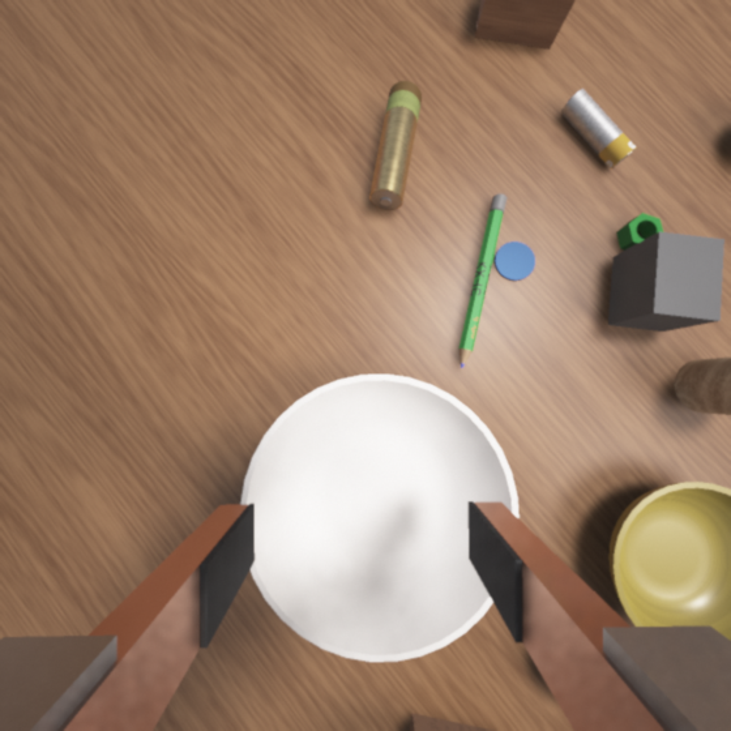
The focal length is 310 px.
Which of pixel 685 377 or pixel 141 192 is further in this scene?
pixel 141 192

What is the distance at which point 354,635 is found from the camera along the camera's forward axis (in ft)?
0.519

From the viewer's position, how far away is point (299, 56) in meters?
0.210

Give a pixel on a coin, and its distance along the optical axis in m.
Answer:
(514, 261), 0.195 m

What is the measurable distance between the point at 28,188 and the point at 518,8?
1.108 feet

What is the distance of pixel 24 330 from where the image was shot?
200mm

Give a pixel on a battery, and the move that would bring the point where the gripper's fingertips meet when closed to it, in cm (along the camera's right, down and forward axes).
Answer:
(396, 146), offset (2.0, -19.7, 5.7)

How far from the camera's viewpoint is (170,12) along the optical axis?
21.5 centimetres

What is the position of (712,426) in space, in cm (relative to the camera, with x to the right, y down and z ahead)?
(21.2, 3.7, 18.8)

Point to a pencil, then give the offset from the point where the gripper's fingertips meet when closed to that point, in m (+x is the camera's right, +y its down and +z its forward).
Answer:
(482, 277), offset (0.073, -0.121, 0.063)

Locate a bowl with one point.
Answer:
(373,516)

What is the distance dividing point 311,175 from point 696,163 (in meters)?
0.251

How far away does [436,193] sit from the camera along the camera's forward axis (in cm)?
20.2

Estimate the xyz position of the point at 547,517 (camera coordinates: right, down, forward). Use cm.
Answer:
(11.0, 9.2, 18.6)

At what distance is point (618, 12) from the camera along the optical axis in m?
0.209

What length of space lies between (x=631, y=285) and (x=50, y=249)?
1.200 feet

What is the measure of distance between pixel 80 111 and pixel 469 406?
1.076 feet

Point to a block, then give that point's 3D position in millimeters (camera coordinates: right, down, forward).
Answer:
(667, 282), at (160, -44, 163)

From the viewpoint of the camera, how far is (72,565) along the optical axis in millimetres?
189

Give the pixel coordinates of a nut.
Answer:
(642, 226)

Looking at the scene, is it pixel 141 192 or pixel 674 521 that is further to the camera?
pixel 141 192

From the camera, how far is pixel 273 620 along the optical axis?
0.604 ft

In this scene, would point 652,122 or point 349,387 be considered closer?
point 349,387
